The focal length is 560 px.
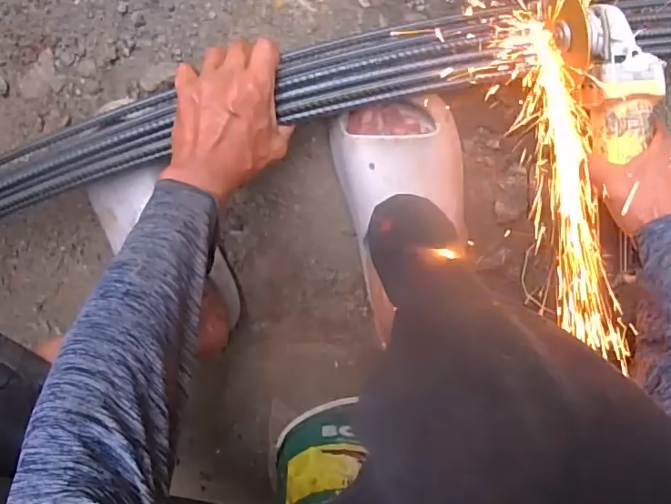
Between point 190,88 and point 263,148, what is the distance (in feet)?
0.273

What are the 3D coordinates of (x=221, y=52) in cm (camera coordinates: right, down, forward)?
(-10.3, -17.1, 46.1)

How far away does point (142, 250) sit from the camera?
38.0 cm

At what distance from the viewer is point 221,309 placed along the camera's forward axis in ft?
1.932

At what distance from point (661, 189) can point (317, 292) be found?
378mm

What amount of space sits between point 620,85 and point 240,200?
39.6 cm

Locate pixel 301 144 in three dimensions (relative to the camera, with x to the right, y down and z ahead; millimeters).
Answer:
(-36, -109, 568)

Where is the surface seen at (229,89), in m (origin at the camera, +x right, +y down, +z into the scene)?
(-0.089, -0.132, 0.441)

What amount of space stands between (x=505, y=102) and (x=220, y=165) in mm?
292

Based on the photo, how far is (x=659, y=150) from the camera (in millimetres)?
417

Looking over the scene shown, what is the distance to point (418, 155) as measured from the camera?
1.688ft

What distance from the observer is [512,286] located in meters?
0.626

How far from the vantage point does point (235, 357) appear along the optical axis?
66.4 centimetres

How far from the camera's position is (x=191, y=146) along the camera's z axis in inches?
17.73

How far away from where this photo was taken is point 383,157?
51.4cm

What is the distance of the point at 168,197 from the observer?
1.364 ft
